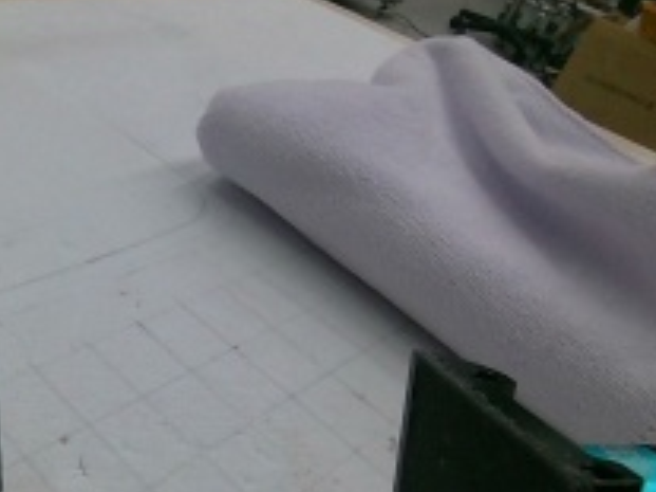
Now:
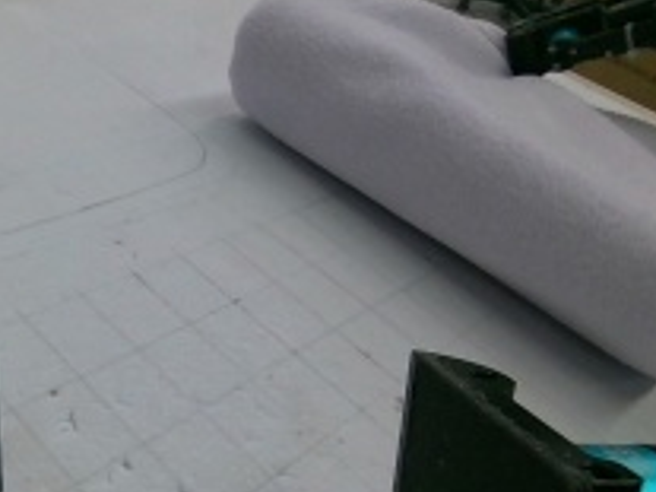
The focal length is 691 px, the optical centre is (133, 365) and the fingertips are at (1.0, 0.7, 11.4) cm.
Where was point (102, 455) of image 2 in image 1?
out of view
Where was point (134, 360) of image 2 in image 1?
[139, 407]
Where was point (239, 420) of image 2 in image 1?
[239, 463]
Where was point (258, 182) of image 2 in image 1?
[254, 230]
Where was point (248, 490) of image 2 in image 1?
out of view
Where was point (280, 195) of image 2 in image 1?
[275, 242]
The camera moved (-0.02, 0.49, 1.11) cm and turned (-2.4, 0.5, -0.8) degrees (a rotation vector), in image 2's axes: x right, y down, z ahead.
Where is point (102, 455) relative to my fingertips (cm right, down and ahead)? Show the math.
Match in image 1: out of view, so can't triangulate
Depth by eye ≈ 15.5 cm
Right of the camera = (x − centre x) × depth / focal length = (102 − 133) × 15.5 / 691 = -0.7 cm
Down from the camera = (y − centre y) × depth / focal length = (455 − 365) × 15.5 / 691 = 2.0 cm
Offset = (right, down, depth) − fingertips = (-0.7, 2.0, 15.5) − (1.0, 0.7, 11.4) = (-1.7, 1.3, 4.1) cm
Would closing now pinch that exact spot? no
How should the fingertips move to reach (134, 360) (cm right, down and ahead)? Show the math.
Match in image 1: (139, 407)
Lens distortion: small
Without the rotation = (139, 407) rotated by (2.4, -0.5, 0.8) degrees = (133, 378)
Disparity in y = 378 − 360 = 18 px
Pixels from centre = 378 − 365 = 13 px
Depth = (focal length × move down − pixels from centre × move ahead) / disparity = (691 × 0.49 − 13 × 1.11) / 18 = (338.59 − 14.43) / 18 = 324.16 / 18 = 18.0 cm
Right of the camera = (x − centre x) × depth / focal length = (134 − 133) × 18.0 / 691 = 0.0 cm
Down from the camera = (y − centre y) × depth / focal length = (360 − 365) × 18.0 / 691 = -0.1 cm
Offset = (right, down, depth) − fingertips = (0.0, -0.1, 18.0) − (1.0, 0.7, 11.4) = (-1.0, -0.8, 6.6) cm
Would closing now pinch that exact spot? no
